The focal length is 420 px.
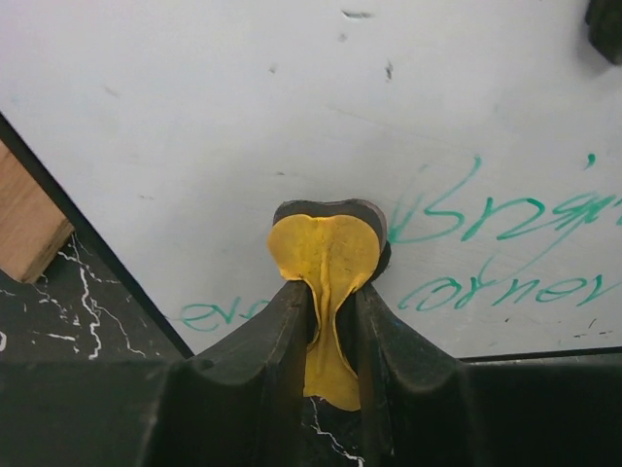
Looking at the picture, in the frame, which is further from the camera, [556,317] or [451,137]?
[556,317]

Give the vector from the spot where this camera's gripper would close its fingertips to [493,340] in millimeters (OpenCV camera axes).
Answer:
(82, 33, 50)

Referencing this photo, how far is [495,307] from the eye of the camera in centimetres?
17.9

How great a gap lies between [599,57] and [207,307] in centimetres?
15.6

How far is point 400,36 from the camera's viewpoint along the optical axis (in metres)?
0.097

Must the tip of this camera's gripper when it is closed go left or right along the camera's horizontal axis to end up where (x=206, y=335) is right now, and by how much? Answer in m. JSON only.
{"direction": "left", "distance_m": 0.054}

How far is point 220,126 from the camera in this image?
0.380 ft

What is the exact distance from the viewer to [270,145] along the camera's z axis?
120 mm

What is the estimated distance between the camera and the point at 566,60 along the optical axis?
100 millimetres

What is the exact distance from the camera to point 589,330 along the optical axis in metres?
0.192

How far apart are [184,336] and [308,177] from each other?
0.351 ft

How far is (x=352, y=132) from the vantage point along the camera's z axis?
0.116 m

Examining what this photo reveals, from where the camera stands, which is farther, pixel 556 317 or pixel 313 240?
pixel 556 317

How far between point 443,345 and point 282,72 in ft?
0.509

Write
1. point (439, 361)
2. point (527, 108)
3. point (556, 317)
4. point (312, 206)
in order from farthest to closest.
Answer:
1. point (556, 317)
2. point (312, 206)
3. point (527, 108)
4. point (439, 361)

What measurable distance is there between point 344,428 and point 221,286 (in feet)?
0.375

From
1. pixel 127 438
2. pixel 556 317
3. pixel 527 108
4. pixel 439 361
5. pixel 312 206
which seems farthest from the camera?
pixel 556 317

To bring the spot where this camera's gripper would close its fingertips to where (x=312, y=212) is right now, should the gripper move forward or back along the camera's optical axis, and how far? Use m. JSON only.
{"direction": "back", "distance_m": 0.022}

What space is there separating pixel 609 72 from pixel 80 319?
282 millimetres

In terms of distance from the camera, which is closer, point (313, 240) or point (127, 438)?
point (127, 438)

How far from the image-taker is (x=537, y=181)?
128 mm

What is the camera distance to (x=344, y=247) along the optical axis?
12.3 cm

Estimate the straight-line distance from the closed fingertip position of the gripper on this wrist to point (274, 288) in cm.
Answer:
2.8

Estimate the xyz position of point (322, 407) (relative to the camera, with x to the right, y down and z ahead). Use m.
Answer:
(0.006, 0.094, 0.227)

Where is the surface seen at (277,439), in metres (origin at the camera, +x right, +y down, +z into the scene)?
(-0.006, 0.036, 0.073)

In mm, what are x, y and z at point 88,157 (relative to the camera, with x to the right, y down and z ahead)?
(-64, -22, 124)

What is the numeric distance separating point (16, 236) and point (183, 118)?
0.209m
